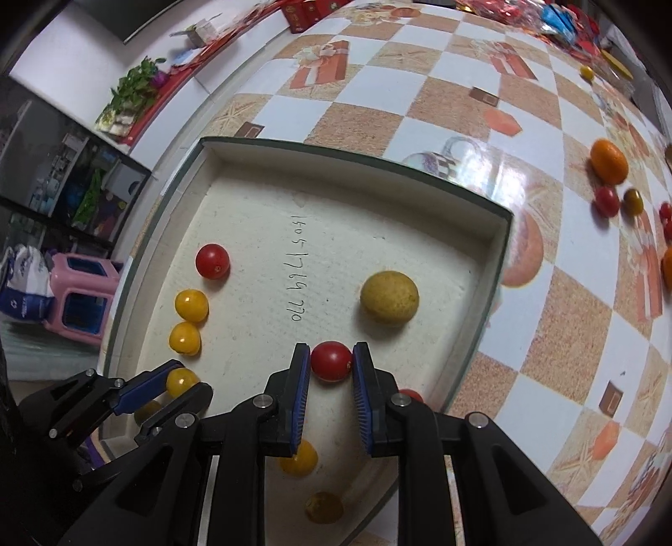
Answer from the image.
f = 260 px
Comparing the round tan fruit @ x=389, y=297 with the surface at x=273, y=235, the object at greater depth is the surface at x=273, y=235.
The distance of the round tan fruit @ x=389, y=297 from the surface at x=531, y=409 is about 4.3 inches.
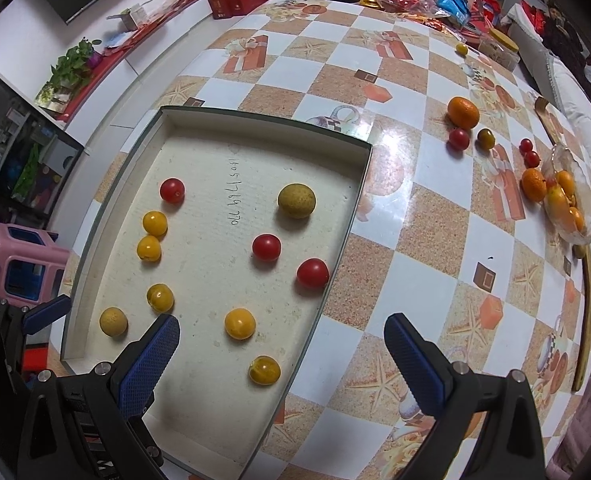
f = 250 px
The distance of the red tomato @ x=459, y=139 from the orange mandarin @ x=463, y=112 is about 1.4 inches.
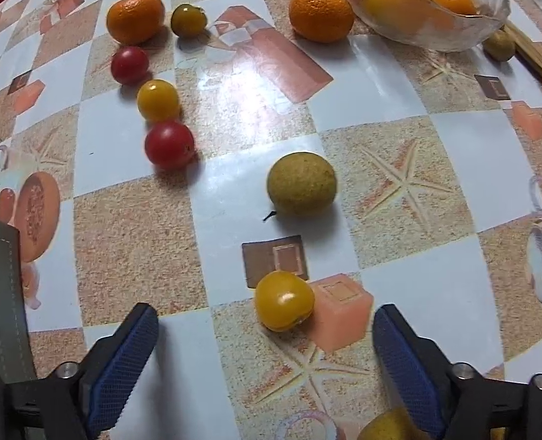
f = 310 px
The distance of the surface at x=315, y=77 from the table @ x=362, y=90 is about 1.0 inches.
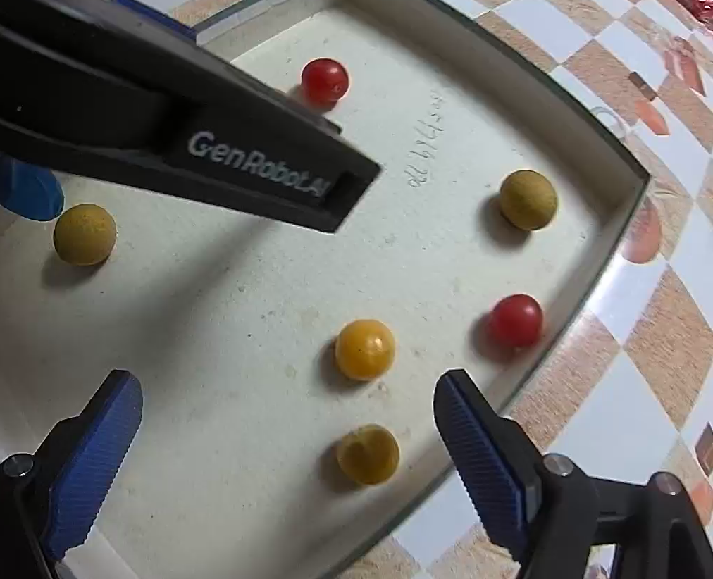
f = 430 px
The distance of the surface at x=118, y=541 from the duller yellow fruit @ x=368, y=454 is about 4.2 inches.
